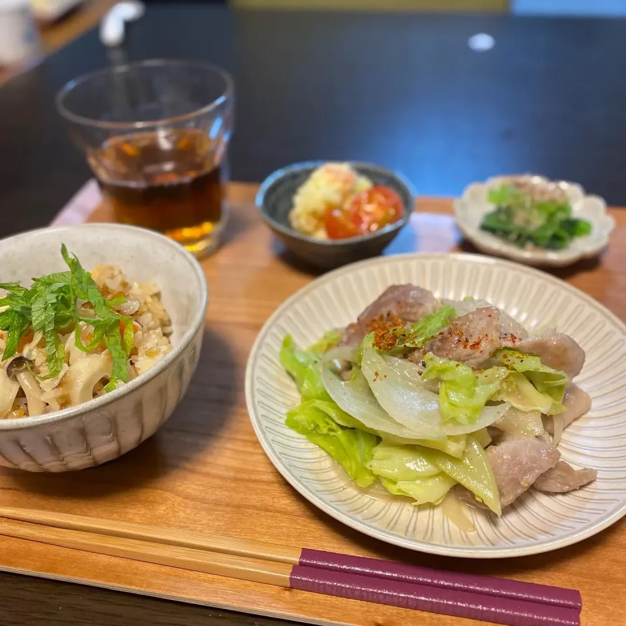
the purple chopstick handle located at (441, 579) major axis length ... 10.9cm
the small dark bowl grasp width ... 8.2cm
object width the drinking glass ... 8.9cm
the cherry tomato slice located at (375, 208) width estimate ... 2.2cm
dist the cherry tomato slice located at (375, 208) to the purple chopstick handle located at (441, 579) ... 22.8cm
